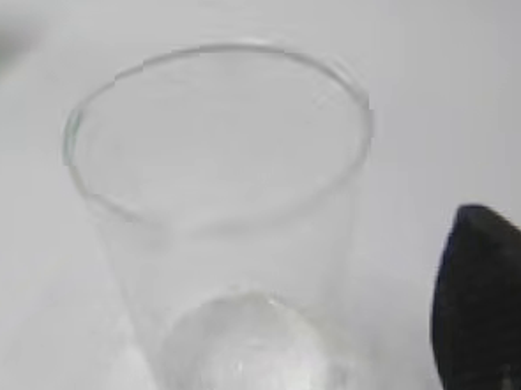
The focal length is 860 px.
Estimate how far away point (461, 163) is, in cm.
32.5
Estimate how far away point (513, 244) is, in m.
0.11
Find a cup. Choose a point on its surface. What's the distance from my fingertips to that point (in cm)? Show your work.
Where the fingertips would meet: pixel (194, 286), depth ~ 12.1 cm
Cup: pixel (218, 156), depth ~ 26.4 cm
Forward = object depth - fingertip depth = 26.4 - 12.1 = 14.3 cm
Right of the fingertips ~ 0.6 cm
Down from the fingertips ~ -1.0 cm
Total distance = sqrt(forward**2 + right**2 + down**2) = sqrt(14.3**2 + 0.6**2 + (-1.0)**2) = 14.3 cm
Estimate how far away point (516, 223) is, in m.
0.30
